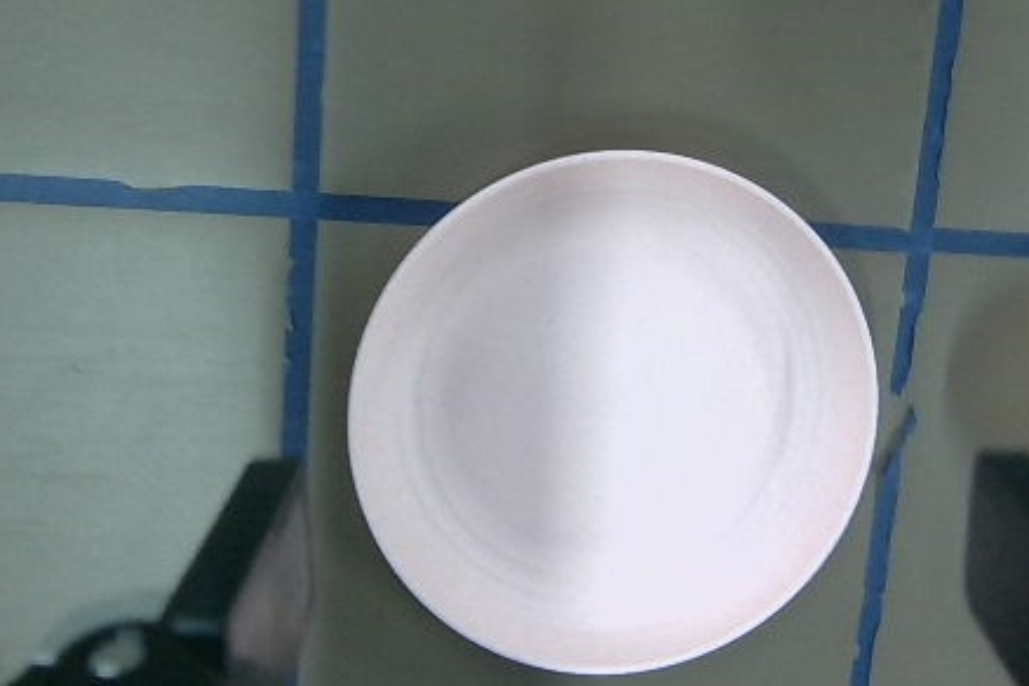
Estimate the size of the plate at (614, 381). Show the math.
Physical size ~ 19.9 cm
Edges: (348, 412), (875, 412)
Size in pixels = 875 - 348 = 527 px
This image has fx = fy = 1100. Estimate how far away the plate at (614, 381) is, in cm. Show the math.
Depth = focal length * physical size / size in pixels = 1100 * 19.9 / 527 = 41.5 cm
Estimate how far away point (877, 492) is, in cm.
45.6
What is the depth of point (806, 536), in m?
0.431
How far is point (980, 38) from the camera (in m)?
0.430
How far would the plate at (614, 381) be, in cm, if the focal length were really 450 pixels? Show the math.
Depth = focal length * physical size / size in pixels = 450 * 19.9 / 527 = 17.0 cm
